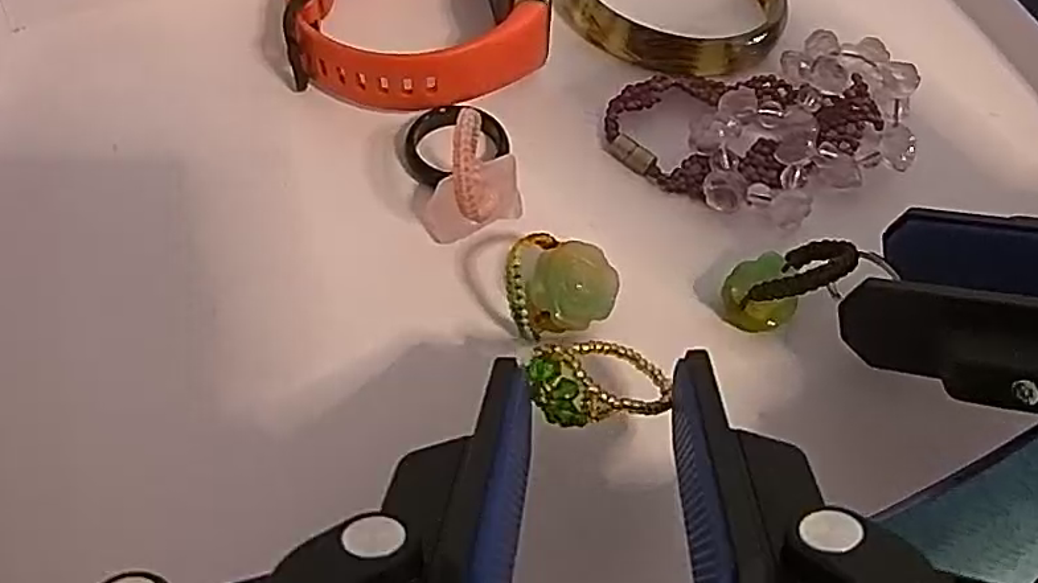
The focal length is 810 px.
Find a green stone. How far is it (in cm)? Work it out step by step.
Location: (570, 286)
Edge pixels: (525, 286), (618, 286)
Apparent span = 618 − 525 = 93 px
True span ≈ 1.7 cm
Depth = focal length × true span ÷ apparent span = 810 × 1.7 ÷ 93 = 14.8 cm
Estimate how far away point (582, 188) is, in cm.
17.3
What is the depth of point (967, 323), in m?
0.125
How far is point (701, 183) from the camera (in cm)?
17.5
